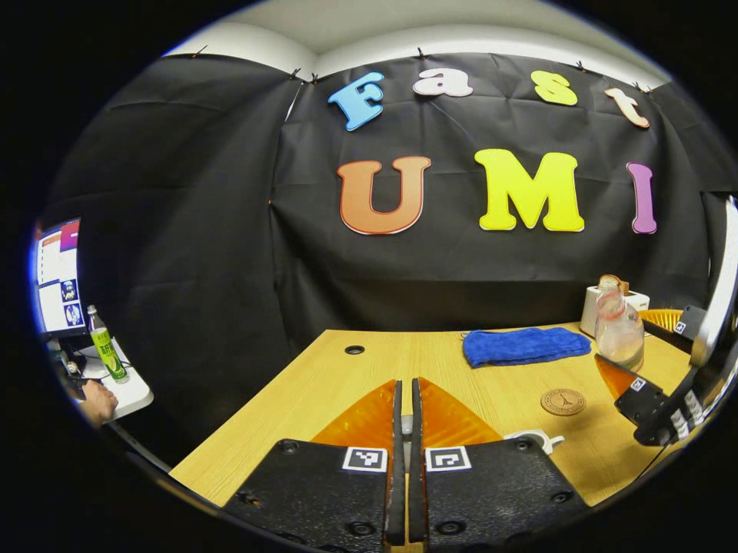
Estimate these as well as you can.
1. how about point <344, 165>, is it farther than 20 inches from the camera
Yes.
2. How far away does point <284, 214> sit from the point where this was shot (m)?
Estimated at 0.779 meters.
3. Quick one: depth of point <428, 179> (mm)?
Its depth is about 679 millimeters.
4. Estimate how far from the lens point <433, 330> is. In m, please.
Close to 0.708 meters.
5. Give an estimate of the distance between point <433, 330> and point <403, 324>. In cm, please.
It comes to 9.2 centimeters.
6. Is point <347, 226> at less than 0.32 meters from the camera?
No.
